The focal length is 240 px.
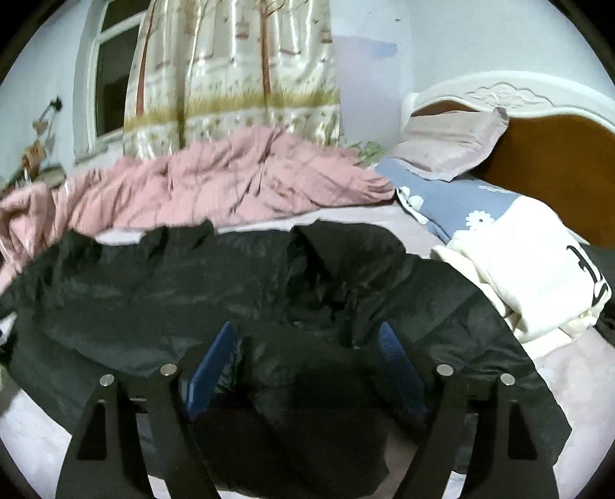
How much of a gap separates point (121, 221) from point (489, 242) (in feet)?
2.80

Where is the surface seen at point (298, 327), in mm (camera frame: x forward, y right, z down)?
(229, -8, 68)

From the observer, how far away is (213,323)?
23.5 centimetres

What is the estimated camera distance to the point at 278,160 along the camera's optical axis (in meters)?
0.62

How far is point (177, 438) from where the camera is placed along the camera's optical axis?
4.0 centimetres

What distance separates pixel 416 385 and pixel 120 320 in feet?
1.03

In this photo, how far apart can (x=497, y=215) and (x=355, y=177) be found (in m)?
0.35

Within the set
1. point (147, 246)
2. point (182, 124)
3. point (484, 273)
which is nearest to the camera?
point (484, 273)

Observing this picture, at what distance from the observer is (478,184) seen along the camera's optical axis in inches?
20.50

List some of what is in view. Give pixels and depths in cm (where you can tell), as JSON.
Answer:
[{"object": "headboard", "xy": [557, 154]}, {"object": "jacket", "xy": [153, 287], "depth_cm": 30.2}, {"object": "folded white garment", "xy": [530, 269]}]

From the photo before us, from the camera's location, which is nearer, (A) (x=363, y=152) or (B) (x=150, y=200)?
(B) (x=150, y=200)

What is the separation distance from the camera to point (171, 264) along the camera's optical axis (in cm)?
36.0

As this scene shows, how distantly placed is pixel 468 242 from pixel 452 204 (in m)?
0.25

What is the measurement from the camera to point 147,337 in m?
0.21

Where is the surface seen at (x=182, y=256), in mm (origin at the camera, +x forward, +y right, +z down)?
(379, -219, -5)

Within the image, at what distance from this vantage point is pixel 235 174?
605mm

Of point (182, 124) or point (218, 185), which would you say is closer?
point (218, 185)

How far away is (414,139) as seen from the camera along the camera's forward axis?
2.680 ft
